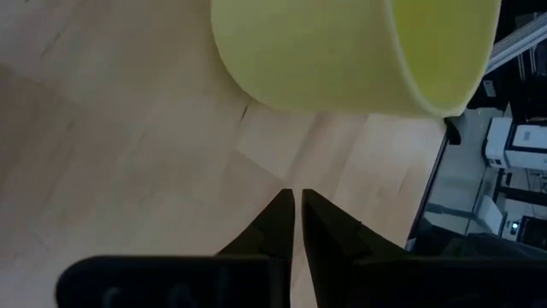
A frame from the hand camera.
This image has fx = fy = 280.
* **proximity winner the point at <100, 228> vs the point at <360, 238>:** The point at <360, 238>
* **the point at <406, 221> depth value:** 29 centimeters
* **far object the point at <176, 182> vs the point at <267, 168>:** The point at <267, 168>
* **range to the point at <357, 74>:** 8 centimeters
* **the point at <70, 150> range from camera:** 10 centimeters
